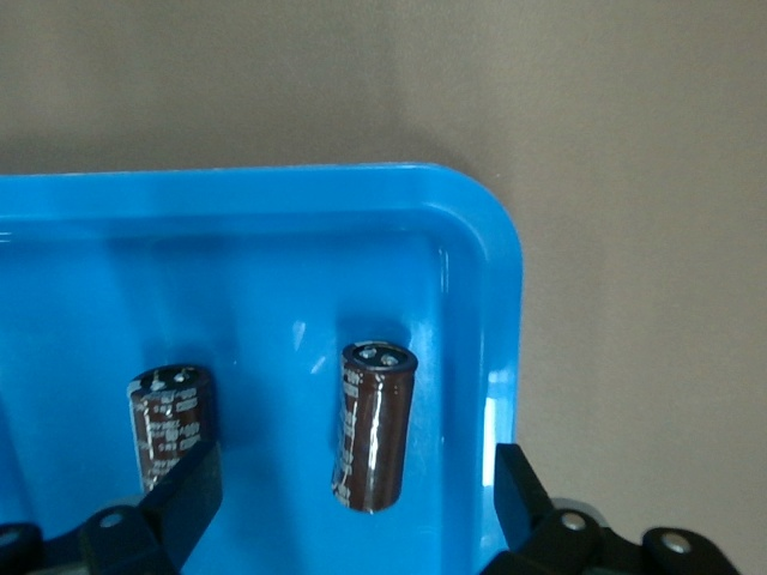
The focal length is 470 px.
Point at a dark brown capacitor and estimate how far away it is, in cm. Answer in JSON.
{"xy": [376, 368], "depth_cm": 16.4}
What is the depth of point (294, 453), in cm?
20.6
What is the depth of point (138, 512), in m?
0.108
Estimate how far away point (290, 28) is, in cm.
16.2
